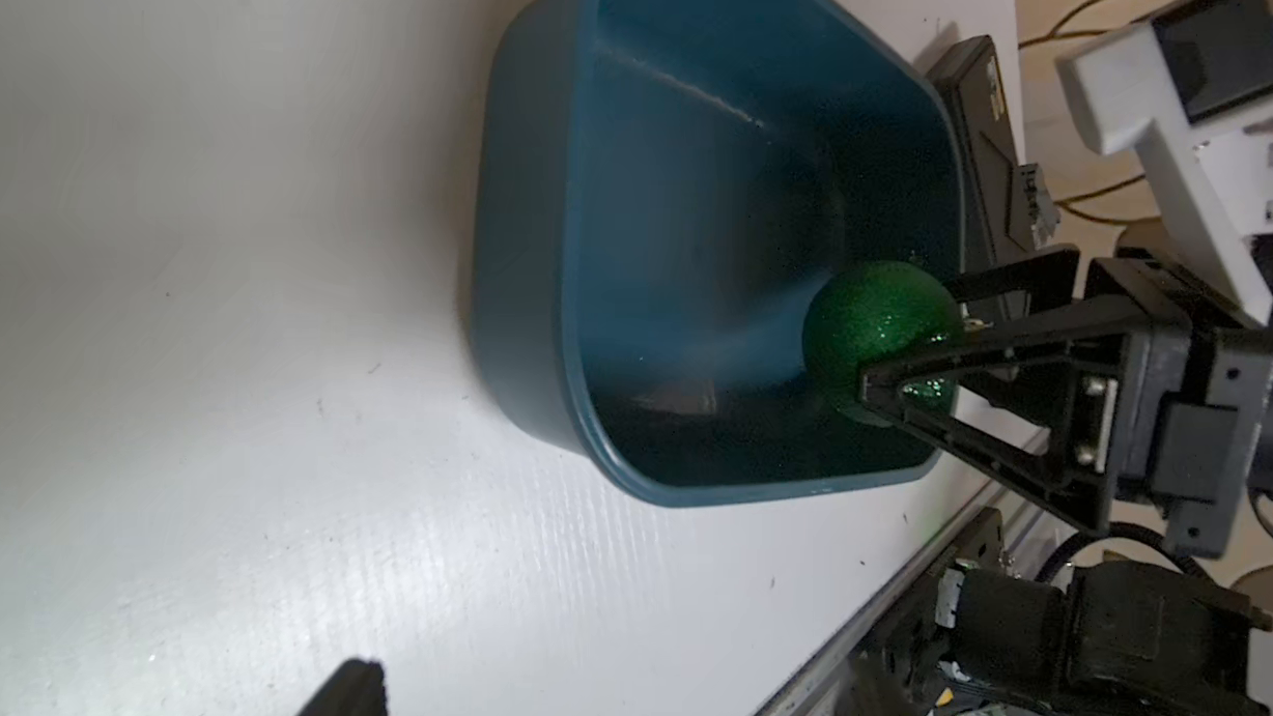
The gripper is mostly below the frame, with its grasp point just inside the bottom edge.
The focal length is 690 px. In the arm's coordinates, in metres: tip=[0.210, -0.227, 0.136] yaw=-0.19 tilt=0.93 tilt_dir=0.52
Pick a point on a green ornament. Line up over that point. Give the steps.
Green ornament: at (873, 317)
Spot straight below the gripper: (280, 539)
Error right in the image ≈ 0.188 m
Error up in the image ≈ 0.059 m
Image right, in the arm's axes = (cos(yaw), sin(yaw)) = (cos(-0.19), sin(-0.19)) = (0.982, -0.189)
Image up, in the arm's axes = (-sin(yaw), cos(yaw)) = (0.189, 0.982)
Move = error right * image right + error up * image up = 0.188 * (0.982, -0.189) + 0.059 * (0.189, 0.982) = (0.196, 0.022) m
Target = tip + move = (0.210, -0.227) + (0.196, 0.022) = (0.406, -0.205) m
Distance to move = sqrt(0.196^2 + 0.022^2) = 0.197 m
Lined up before the move (within 0.02 m)? 0.197 >= 0.02, so no
